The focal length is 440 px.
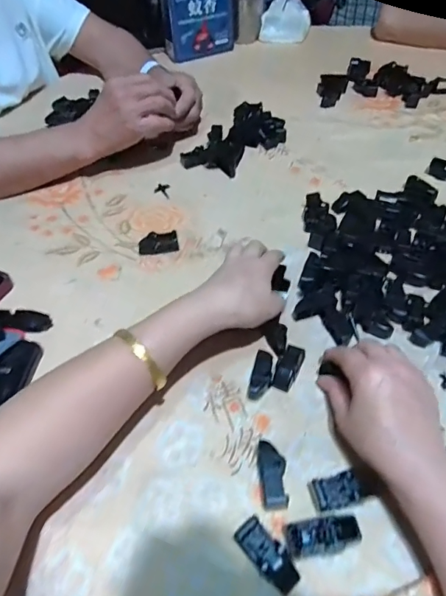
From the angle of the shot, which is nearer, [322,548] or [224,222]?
[322,548]

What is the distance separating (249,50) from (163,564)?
3.319 feet

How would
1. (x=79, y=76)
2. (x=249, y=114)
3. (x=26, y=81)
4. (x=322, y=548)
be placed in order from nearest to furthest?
(x=322, y=548) → (x=249, y=114) → (x=26, y=81) → (x=79, y=76)

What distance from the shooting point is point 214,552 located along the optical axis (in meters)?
0.318

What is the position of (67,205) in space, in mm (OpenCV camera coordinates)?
(-218, -130, 611)

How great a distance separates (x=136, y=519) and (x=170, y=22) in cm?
89.8

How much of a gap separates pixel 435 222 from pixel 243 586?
44.2cm

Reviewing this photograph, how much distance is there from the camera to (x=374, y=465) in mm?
316

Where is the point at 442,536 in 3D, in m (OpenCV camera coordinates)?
(0.139, 0.150, 0.280)

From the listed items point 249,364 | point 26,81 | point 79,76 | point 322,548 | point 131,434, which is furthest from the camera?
point 79,76

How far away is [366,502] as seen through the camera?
0.336 metres

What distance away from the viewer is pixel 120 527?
1.083 feet

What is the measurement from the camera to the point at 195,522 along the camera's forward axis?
0.333 meters

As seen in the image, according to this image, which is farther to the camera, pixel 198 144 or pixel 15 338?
pixel 198 144

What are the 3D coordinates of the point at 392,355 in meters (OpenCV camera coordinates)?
(0.140, 0.047, 0.366)

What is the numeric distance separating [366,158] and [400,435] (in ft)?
1.514

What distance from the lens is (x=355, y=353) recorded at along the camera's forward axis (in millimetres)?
356

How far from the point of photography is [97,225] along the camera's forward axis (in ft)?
1.893

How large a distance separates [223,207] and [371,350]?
301mm

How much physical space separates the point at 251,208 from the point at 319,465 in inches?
13.50

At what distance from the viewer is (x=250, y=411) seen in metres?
0.391

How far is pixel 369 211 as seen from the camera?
1.787 feet

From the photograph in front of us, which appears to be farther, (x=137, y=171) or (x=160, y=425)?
(x=137, y=171)
